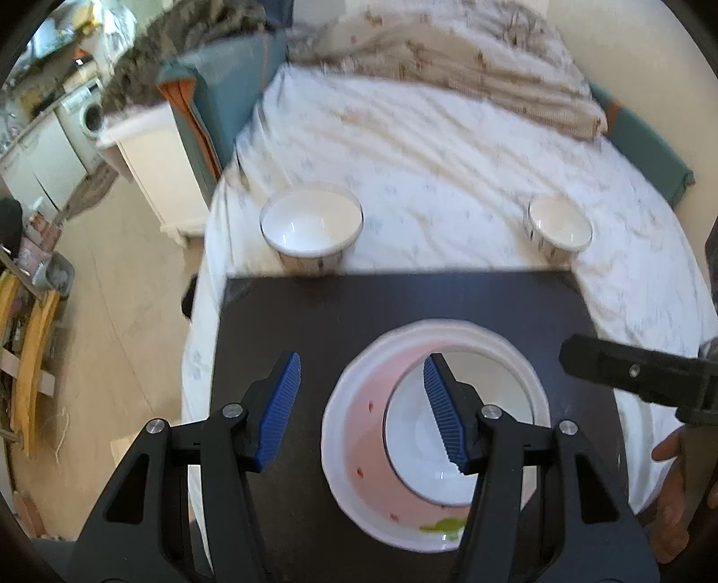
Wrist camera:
> Less than 20 inches from the camera: is that where the beige blanket seen at (448, 58) is? Yes or no?
no
> Can you tell how far the white cabinet seen at (153, 166) is from the camera (inches)? Digits only.
22.4
> How far off is the white cabinet seen at (153, 166) from the beige blanket seen at (448, 58) (inches)? Digits only.
39.8
> Judging from the image, how far is the point at (130, 200) from the point at (322, 168) (inches)? Digits only.
56.9
> From this vantage point, how far off is the point at (183, 350) (inches)? Digits only.
27.8
> how much further is the point at (130, 200) than the point at (483, 285) from the cam
I need it in inches. Digits only.
30.7
